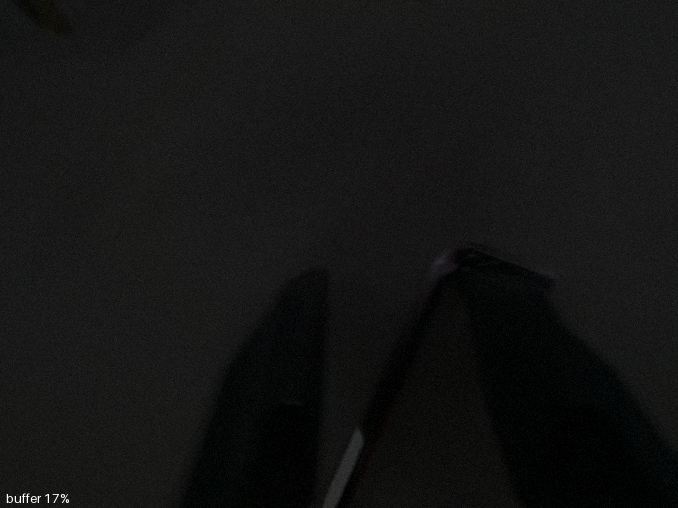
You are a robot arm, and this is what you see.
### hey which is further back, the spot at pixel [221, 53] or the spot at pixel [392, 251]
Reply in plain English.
That's the spot at pixel [221, 53].

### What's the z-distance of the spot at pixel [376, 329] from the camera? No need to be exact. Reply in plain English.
Close to 9 centimeters.

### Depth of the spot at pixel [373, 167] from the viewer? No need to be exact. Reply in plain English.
Maybe 11 centimeters.

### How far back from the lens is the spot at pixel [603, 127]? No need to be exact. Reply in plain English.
Somewhere near 10 centimeters.

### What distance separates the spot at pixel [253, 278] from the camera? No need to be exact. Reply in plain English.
Maybe 11 centimeters.

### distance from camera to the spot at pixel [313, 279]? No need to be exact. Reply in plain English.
Close to 10 centimeters.

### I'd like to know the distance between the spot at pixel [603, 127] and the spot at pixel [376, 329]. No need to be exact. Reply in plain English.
roughly 8 centimeters

